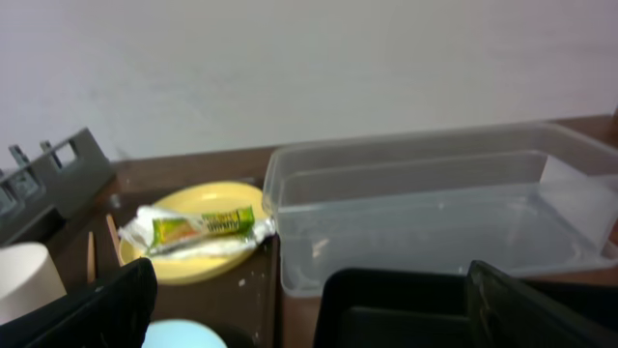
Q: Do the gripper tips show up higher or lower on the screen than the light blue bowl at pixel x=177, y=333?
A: In the frame, the gripper tips appear higher than the light blue bowl at pixel x=177, y=333.
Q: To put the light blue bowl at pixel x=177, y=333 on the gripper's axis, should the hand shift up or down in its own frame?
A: Move the gripper down.
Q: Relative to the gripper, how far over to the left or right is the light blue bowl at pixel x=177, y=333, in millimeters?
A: It's 105 millimeters left.
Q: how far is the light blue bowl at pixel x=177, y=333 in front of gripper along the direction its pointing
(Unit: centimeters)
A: 10.3 centimeters along the approach axis.
